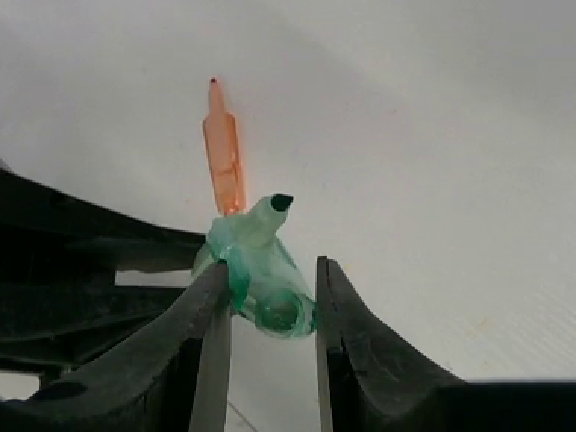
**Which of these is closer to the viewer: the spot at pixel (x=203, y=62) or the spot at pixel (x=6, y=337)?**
the spot at pixel (x=6, y=337)

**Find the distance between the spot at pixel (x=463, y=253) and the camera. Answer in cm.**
approx. 40.9 centimeters

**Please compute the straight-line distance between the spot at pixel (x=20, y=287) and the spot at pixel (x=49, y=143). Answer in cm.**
approx. 38.7 centimeters

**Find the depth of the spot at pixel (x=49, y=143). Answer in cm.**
approx. 56.8 centimeters

